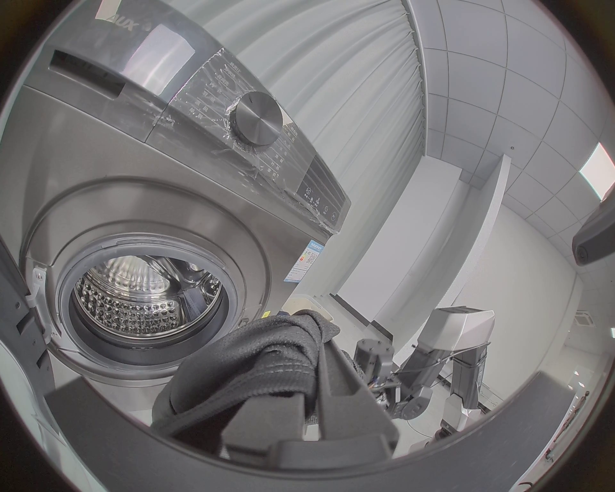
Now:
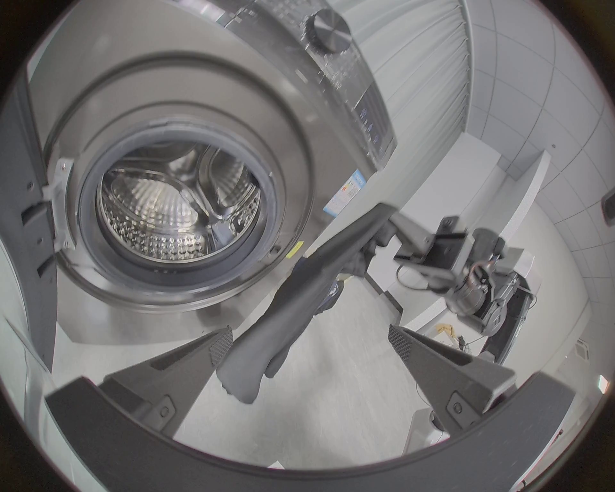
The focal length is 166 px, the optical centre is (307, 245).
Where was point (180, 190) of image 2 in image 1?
[149, 262]
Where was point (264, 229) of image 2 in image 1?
[228, 310]
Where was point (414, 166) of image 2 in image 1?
[380, 199]
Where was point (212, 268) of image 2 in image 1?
[186, 343]
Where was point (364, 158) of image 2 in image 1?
[317, 229]
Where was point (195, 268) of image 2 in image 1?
[170, 342]
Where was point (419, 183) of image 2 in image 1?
[388, 213]
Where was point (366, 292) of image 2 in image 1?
[352, 326]
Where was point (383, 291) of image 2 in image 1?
[370, 322]
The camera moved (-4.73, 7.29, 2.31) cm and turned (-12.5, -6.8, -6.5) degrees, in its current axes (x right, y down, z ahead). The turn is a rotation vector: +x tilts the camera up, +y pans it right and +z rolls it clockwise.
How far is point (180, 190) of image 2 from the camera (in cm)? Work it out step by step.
In image 1: (149, 262)
Lens distortion: too large to triangulate
Depth by eye ≈ 41.0 cm
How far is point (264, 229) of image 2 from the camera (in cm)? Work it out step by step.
In image 1: (228, 310)
Lens distortion: too large to triangulate
Depth by eye ≈ 31.6 cm
